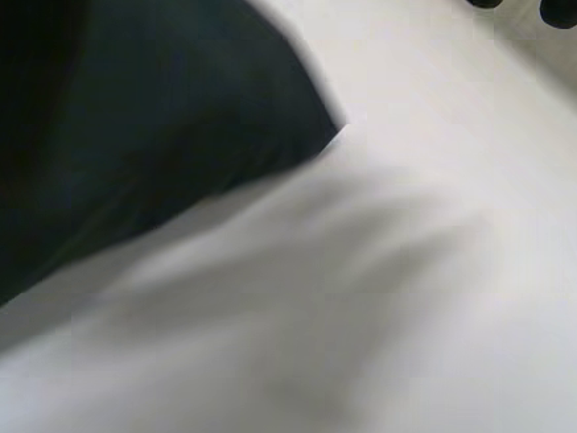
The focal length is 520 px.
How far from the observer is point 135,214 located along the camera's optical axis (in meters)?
0.19

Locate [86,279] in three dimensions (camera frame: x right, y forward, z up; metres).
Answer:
(-0.066, 0.175, -0.020)

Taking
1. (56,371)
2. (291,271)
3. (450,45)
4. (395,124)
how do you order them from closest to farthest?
1. (56,371)
2. (291,271)
3. (395,124)
4. (450,45)

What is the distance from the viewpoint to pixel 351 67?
357 mm

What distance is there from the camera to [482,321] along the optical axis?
0.792 feet

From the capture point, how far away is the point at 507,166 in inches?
14.17

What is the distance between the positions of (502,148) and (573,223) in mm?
74

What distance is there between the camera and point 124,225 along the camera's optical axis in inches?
7.49

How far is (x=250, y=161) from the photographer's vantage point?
0.23 m

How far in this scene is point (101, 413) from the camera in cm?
15.0

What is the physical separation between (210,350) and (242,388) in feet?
0.05

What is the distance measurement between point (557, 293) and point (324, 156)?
5.94 inches

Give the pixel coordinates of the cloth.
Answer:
[167,123]

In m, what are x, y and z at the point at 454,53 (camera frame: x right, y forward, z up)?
(0.159, 0.478, 0.155)

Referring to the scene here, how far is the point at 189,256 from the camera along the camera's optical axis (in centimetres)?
19.8

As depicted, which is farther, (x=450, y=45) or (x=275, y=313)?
(x=450, y=45)

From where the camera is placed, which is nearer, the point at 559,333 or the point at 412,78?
the point at 559,333

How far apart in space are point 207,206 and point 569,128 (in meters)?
0.41
